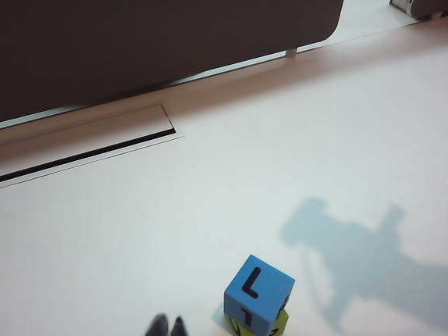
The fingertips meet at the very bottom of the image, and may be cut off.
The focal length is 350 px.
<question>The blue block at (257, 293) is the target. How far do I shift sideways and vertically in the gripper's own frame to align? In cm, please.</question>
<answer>The sideways and vertical offset from the gripper's axis to the blue block at (257, 293) is 5.8 centimeters right and 17.0 centimeters down.</answer>
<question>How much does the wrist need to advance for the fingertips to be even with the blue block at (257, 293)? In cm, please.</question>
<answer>The forward distance from the fingertips along the gripper's axis to the blue block at (257, 293) is 18.2 centimeters.</answer>
